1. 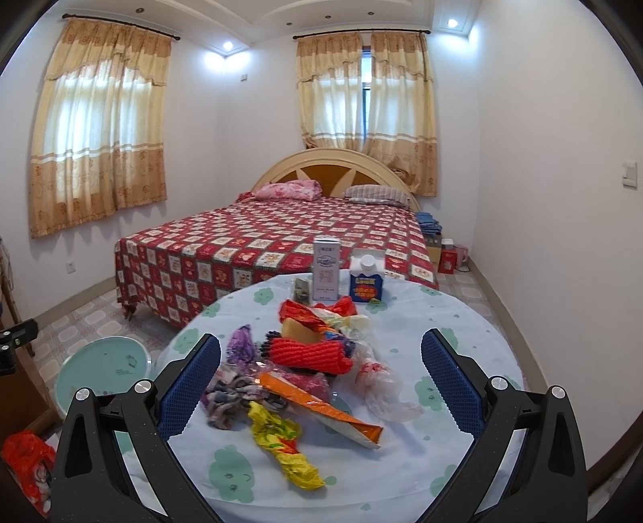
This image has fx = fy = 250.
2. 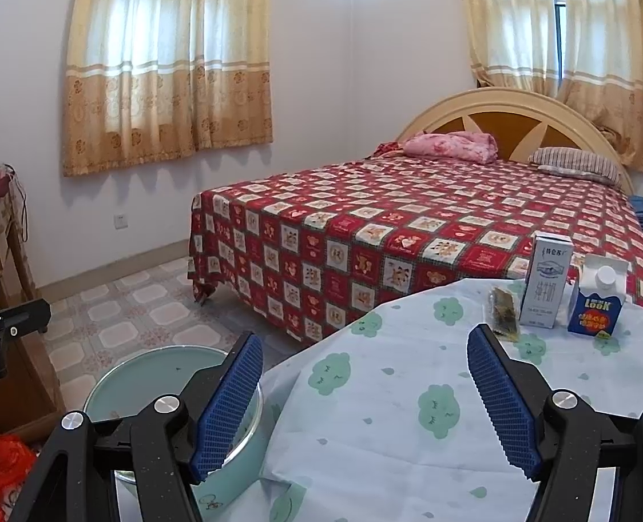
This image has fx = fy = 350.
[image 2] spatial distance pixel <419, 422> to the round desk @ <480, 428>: 0.06 m
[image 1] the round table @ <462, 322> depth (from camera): 0.42 m
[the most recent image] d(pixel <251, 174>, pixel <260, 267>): 1.56 m
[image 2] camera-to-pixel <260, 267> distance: 1.25 m
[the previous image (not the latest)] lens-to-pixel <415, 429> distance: 0.23 m
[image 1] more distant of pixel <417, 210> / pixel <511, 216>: pixel <417, 210>
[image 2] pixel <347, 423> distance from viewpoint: 0.31 m
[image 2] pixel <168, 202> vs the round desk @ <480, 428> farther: pixel <168, 202>
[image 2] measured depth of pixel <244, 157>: 2.53 m
